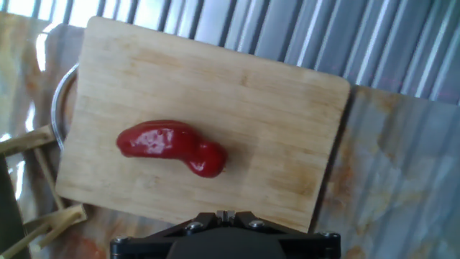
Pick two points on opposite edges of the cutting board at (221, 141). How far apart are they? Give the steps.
True size ≈ 32.7 cm
Edges: (76, 105), (325, 168)
Size in pixels = sqrt((325 - 76)^2 + (168 - 105)^2) = 257 px
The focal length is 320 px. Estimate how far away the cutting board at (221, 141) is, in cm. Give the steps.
Depth = focal length * true size / size in pixels = 320 * 32.7 / 257 = 40.7 cm
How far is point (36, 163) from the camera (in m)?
0.439
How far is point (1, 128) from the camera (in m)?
0.433
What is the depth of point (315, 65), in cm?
42.0
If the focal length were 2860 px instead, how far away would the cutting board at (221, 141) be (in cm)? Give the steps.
Depth = focal length * true size / size in pixels = 2860 * 32.7 / 257 = 363.9 cm
